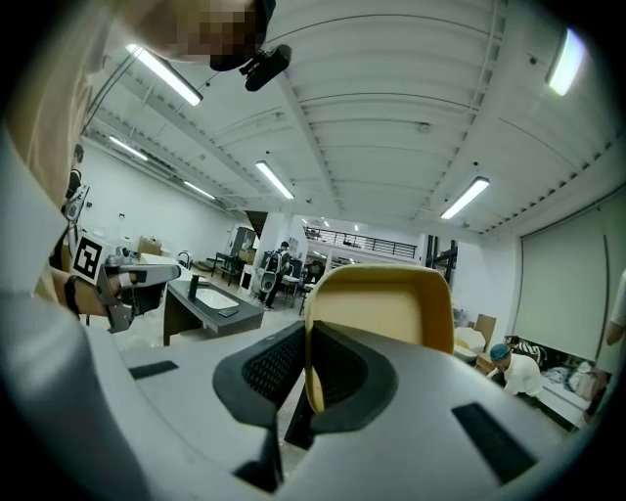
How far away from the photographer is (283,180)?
2.890m

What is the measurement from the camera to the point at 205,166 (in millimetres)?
2697

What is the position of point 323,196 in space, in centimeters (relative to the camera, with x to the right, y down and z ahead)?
(18.2, -117.8, 319.6)

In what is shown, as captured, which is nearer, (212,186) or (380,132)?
(380,132)

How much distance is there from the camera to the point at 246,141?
1885mm

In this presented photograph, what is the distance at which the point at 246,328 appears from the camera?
101.2 cm

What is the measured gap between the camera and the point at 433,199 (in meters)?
2.025

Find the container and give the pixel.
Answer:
[386, 302]

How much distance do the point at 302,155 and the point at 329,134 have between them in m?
0.617

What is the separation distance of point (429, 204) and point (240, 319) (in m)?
3.186

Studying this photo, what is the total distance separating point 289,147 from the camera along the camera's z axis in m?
1.921

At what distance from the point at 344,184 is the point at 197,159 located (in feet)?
10.655

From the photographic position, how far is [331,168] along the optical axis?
2222 millimetres

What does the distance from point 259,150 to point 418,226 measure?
3.609 m

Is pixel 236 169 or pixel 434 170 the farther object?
pixel 236 169

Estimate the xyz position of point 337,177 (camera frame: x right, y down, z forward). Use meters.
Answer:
(0.397, -1.238, 2.403)

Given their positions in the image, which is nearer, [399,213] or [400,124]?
[400,124]

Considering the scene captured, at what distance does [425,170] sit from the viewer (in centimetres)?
161.4
